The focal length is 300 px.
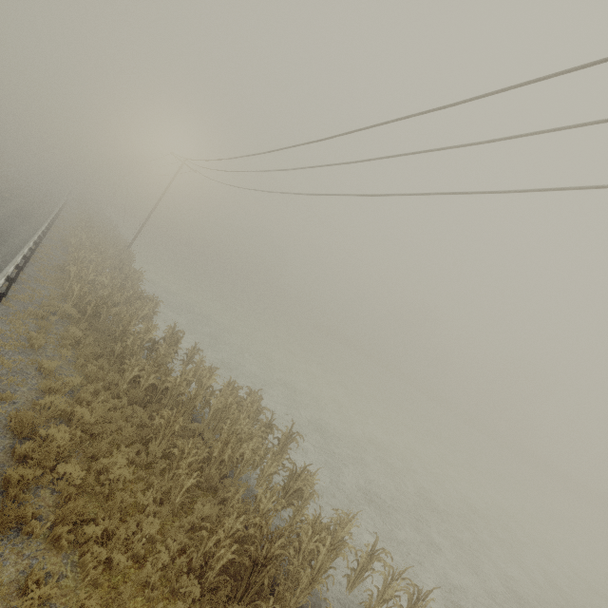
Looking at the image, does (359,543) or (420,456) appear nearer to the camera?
(359,543)

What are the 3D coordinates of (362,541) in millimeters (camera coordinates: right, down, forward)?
(2156, 8747, 11219)

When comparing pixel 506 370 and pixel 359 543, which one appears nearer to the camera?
pixel 359 543

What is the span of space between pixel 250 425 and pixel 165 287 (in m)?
24.0

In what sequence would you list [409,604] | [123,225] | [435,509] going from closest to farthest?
1. [409,604]
2. [435,509]
3. [123,225]

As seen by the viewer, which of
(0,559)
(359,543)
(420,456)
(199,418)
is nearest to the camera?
(0,559)

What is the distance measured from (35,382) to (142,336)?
5311mm

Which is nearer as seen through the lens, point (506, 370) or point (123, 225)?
point (123, 225)

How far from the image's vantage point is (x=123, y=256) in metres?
28.3

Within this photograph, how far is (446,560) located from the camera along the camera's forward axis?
1288 centimetres

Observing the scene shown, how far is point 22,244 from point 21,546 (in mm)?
20881

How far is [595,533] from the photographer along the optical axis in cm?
3103

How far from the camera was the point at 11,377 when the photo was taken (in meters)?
9.09

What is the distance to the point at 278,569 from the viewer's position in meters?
7.50

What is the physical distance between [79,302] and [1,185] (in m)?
30.0

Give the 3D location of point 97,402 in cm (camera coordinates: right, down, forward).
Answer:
(-647, 308, 952)

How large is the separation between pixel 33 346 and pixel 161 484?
7304mm

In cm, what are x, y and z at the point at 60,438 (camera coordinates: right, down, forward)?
(-601, 331, 750)

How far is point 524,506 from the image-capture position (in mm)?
27062
